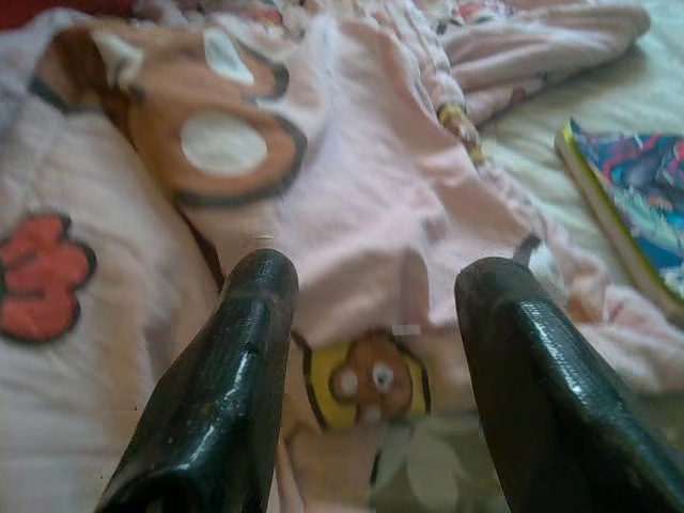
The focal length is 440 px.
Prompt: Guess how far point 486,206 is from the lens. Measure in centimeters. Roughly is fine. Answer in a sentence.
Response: Point 486,206 has a depth from the camera of 29 cm.

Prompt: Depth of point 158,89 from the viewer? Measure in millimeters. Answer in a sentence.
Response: Relative to the camera, point 158,89 sits at a depth of 226 mm.

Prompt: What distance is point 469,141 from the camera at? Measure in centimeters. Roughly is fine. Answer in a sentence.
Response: The z-distance from the camera to point 469,141 is 35 cm.

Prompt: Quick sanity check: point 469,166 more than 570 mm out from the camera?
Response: no

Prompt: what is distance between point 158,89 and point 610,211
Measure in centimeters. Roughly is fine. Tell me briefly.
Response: Straight-line distance, point 158,89 to point 610,211: 31 cm.

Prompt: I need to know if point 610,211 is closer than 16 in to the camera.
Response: yes

